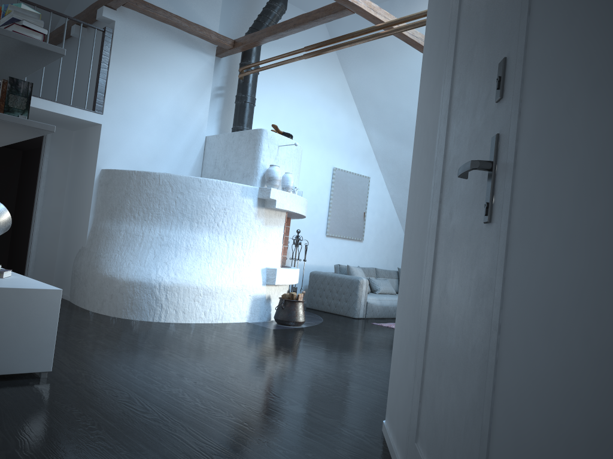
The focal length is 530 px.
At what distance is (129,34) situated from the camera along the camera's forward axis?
6.40 meters

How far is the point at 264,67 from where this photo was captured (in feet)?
22.2

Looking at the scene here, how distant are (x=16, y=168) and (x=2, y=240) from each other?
116 cm

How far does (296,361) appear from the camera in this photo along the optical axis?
423 centimetres

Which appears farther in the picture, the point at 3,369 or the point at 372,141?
the point at 372,141

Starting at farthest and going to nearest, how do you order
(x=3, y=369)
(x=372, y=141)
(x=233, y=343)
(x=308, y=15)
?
(x=372, y=141) → (x=308, y=15) → (x=233, y=343) → (x=3, y=369)

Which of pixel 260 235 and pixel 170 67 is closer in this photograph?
pixel 260 235

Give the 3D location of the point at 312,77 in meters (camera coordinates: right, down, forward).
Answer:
(0.09, -2.50, 8.76)

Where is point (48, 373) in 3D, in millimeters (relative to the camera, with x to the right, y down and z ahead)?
(-1516, 845, 3115)

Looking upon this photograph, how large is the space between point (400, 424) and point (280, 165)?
15.4 ft

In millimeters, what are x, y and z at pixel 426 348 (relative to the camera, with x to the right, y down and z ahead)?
(431, 429, 1907)

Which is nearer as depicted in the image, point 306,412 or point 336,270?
point 306,412

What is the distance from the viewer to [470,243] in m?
1.46

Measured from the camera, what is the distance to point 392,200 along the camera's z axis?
10334mm

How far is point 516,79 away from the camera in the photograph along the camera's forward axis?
1186mm

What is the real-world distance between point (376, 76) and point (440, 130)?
7169 millimetres

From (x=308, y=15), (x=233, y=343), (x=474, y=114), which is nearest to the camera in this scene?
(x=474, y=114)

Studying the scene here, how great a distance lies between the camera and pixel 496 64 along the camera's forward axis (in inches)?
54.8

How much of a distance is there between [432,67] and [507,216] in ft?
5.02

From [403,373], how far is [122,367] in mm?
1957

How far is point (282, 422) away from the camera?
8.84 ft

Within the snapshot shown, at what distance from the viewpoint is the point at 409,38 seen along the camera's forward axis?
617 cm

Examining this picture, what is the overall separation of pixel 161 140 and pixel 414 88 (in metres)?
4.14
